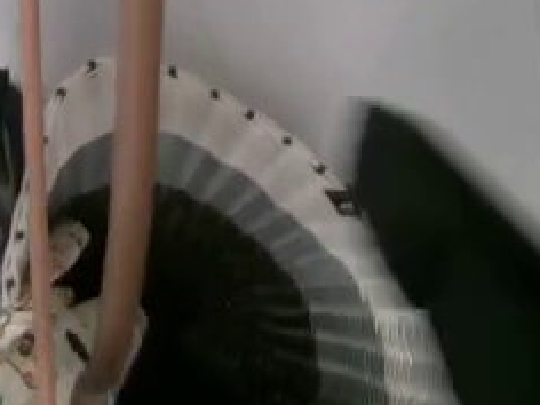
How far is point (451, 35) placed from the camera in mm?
1212

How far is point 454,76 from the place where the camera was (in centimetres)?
120.8

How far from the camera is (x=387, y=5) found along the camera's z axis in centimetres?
118.3

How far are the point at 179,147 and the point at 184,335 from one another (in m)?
0.338

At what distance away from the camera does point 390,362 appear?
75.6 cm

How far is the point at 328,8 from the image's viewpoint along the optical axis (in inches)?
45.39

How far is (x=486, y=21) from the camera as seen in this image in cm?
123.2

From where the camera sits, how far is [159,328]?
100.4 cm

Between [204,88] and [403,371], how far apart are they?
12.89 inches

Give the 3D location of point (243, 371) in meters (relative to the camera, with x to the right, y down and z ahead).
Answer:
(-0.039, 0.219, 0.996)

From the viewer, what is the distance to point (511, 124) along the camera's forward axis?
1.233 metres

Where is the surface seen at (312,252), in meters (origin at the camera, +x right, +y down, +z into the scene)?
(0.039, 0.051, 0.803)

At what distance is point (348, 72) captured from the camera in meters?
1.158

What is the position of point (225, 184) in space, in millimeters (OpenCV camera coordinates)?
(-49, -20, 799)

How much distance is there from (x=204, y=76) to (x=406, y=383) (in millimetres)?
542
